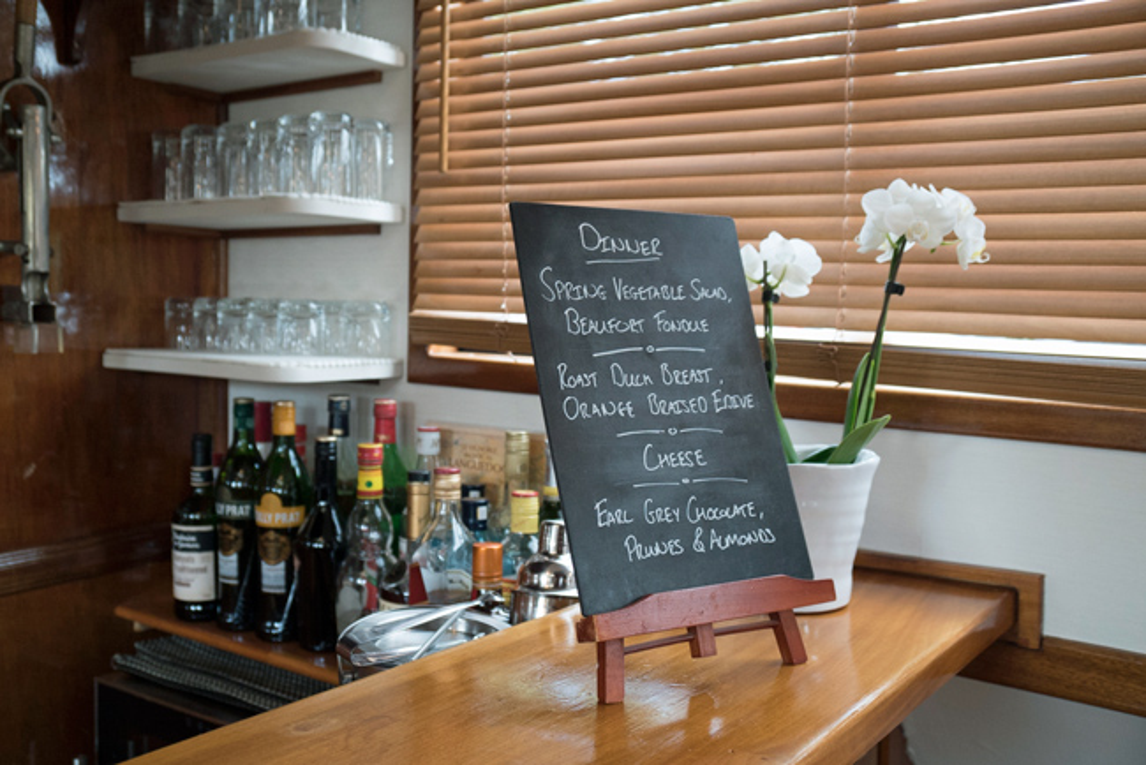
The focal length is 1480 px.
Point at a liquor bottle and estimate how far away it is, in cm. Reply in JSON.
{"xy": [279, 527], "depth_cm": 183.5}
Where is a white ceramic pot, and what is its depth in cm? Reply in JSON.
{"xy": [833, 519], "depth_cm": 143.8}
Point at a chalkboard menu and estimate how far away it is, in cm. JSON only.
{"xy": [654, 401], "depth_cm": 125.3}
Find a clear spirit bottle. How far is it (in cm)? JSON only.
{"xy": [446, 543], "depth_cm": 169.6}
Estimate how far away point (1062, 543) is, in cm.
153.1
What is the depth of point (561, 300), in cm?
122.6
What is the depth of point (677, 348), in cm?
128.0
